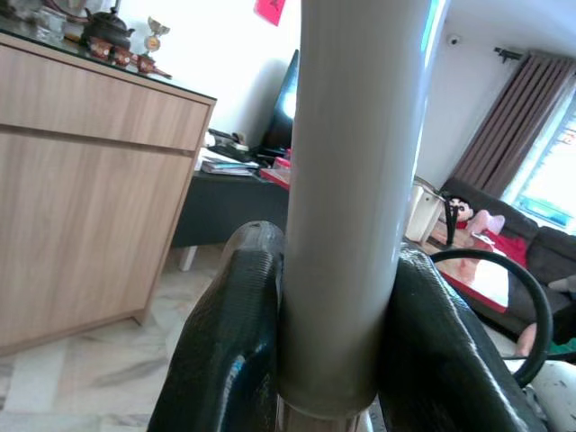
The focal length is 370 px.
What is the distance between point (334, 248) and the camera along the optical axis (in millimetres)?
63

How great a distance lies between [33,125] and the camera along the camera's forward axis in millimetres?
782

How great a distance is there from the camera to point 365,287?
2.54 inches

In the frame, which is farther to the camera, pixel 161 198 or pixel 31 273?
pixel 161 198

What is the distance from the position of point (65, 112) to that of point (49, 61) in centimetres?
10.7

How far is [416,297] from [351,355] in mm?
17

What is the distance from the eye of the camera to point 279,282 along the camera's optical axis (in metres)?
0.072

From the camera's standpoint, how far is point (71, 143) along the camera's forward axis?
0.847m

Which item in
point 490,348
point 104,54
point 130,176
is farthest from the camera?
point 130,176

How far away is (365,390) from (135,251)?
118.1 cm

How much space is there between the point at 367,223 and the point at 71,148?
973 mm

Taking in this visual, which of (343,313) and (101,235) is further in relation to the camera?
(101,235)

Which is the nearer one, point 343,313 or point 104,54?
point 343,313

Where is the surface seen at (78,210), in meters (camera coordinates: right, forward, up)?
(-0.560, 0.938, 0.024)

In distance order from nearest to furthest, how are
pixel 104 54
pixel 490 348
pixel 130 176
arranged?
pixel 490 348 < pixel 104 54 < pixel 130 176

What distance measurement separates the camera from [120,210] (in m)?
1.022

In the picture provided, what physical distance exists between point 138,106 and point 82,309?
2.111ft

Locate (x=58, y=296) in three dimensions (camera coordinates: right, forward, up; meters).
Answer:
(-0.663, 1.012, -0.218)

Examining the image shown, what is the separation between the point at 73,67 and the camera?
775 millimetres

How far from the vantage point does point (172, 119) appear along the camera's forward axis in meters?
1.015

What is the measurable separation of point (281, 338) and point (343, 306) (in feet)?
0.054

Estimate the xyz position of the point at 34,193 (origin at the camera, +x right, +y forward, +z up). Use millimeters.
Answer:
(-618, 855, 62)

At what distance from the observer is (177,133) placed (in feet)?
3.446
